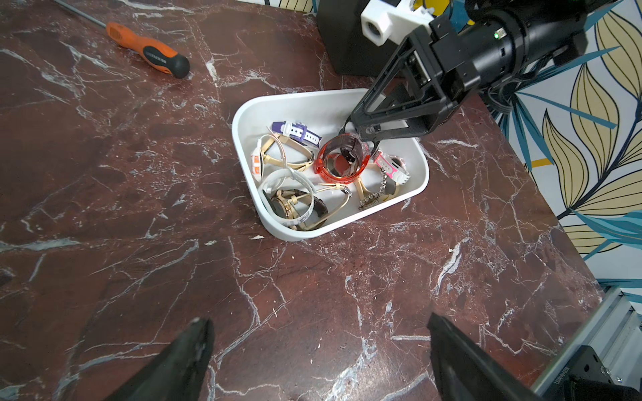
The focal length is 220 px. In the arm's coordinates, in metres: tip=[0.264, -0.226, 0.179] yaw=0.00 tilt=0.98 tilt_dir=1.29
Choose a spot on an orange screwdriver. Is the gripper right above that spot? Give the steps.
Orange screwdriver: pixel (157, 53)
Where the gripper would land: (261, 320)
Gap right in the image ≈ -0.162 m
Gap up in the image ≈ 0.279 m
Image right, in the arm's axes = (cos(yaw), sin(yaw)) = (cos(0.00), sin(0.00)) = (1.000, 0.000)
Image up, in the arm's axes = (-sin(yaw), cos(yaw)) = (0.000, 1.000)
Move = gap right · image right + gap up · image up = -0.162 · (1.000, 0.000) + 0.279 · (0.000, 1.000) = (-0.162, 0.279) m
Goal = tip + move = (0.264, -0.226) + (-0.162, 0.279) = (0.102, 0.053) m
Length of the move = √((-0.162)² + 0.279²) = 0.323 m
Lined up (within 0.02 m)? 0.323 ≥ 0.02, so no
